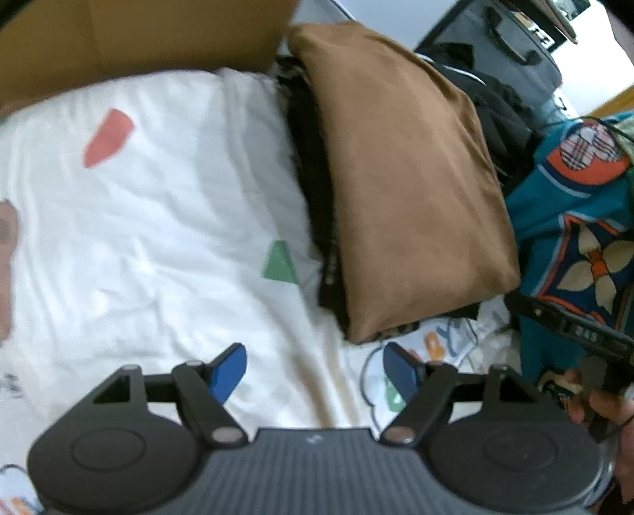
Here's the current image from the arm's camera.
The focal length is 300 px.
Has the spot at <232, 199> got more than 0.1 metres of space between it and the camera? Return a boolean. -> True
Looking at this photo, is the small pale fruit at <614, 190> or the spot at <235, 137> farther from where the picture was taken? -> There isn't a small pale fruit in this view.
